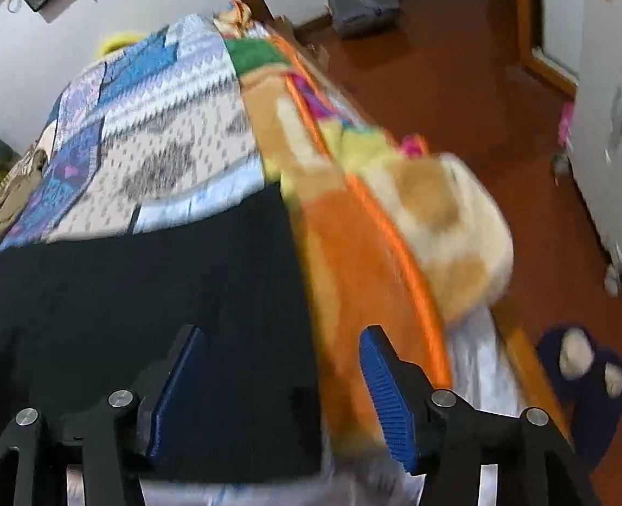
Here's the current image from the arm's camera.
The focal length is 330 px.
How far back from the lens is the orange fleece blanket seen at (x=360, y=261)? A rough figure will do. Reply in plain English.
It's roughly 0.19 m from the lens.

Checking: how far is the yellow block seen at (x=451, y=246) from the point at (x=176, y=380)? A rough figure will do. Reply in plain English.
I can't find the yellow block in this picture.

